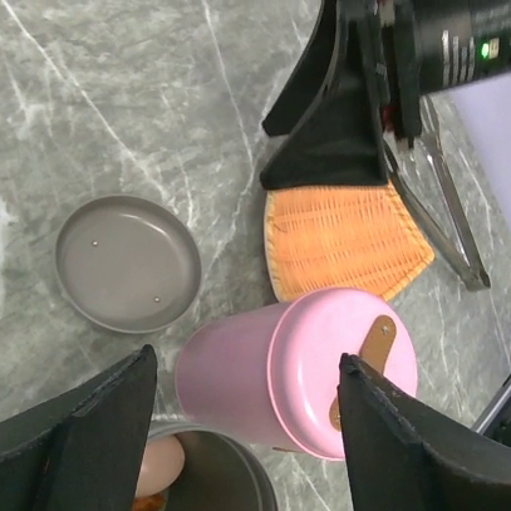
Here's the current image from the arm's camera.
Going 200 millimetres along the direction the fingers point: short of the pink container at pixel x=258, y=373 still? no
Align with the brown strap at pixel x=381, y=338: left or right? right
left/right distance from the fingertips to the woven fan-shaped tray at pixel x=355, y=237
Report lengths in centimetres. 10.0 centimetres to the right
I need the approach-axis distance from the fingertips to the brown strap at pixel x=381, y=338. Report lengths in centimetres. 10.1 centimetres
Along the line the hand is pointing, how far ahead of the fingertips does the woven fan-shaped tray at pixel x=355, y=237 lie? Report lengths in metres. 0.318 metres
